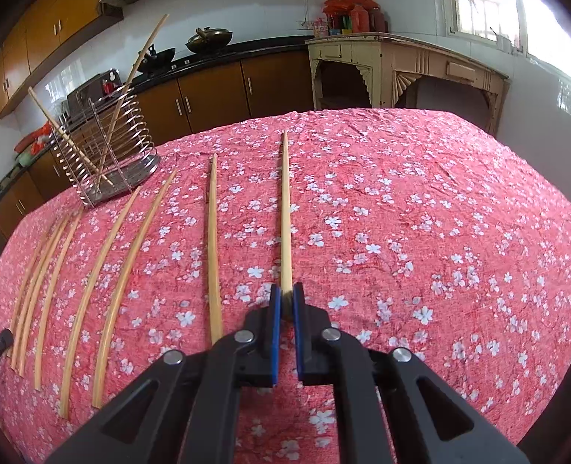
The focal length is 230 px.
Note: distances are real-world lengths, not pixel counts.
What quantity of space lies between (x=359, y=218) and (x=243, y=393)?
0.14m

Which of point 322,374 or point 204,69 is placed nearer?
point 322,374

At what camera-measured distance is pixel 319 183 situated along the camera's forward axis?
0.674 ft

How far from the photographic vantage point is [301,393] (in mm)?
91

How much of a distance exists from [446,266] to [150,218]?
253mm

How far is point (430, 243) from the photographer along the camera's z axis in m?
0.14

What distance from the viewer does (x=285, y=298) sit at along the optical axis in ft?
0.41

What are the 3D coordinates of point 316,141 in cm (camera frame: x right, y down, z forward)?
(4.0, -11.6, 27.7)

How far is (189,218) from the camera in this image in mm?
192

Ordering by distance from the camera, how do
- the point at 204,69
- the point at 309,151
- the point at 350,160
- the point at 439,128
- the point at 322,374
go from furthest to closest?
the point at 204,69, the point at 439,128, the point at 309,151, the point at 350,160, the point at 322,374

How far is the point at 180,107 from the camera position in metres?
1.11

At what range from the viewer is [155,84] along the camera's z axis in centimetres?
95.8

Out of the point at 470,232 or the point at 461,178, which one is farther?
the point at 461,178

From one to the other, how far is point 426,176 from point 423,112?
0.31 m

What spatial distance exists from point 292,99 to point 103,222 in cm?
134.1

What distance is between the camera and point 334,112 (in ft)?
1.21

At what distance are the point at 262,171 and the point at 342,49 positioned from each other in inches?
31.63

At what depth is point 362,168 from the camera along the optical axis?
21.9cm

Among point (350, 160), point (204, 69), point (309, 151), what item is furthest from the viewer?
point (204, 69)

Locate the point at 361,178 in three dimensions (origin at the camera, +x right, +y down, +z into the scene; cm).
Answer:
(7.2, -5.1, 20.7)

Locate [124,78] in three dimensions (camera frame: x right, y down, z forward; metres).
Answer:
(-1.299, -1.246, 1.187)

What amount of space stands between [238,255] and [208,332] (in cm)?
5.7

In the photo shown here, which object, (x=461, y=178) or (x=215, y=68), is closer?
(x=461, y=178)
